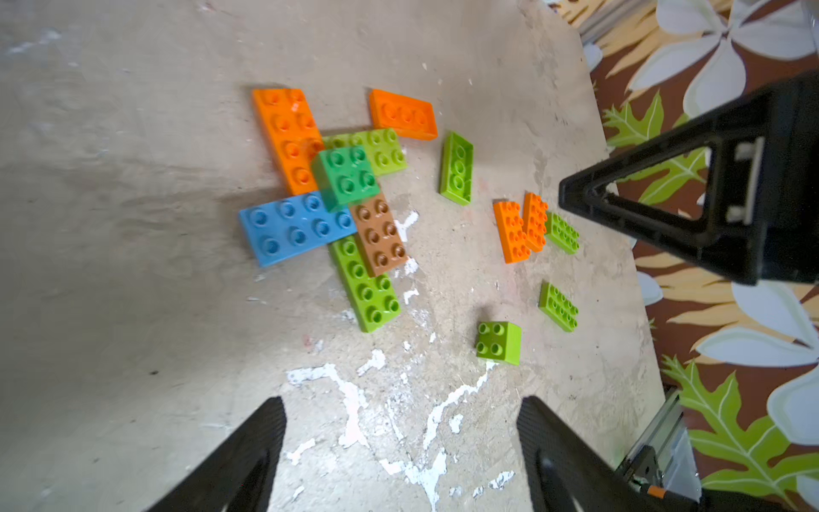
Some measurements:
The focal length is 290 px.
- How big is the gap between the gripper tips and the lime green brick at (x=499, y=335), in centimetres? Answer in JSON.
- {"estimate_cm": 17.7}
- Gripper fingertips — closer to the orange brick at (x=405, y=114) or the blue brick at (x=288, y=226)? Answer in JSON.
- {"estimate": "blue brick"}
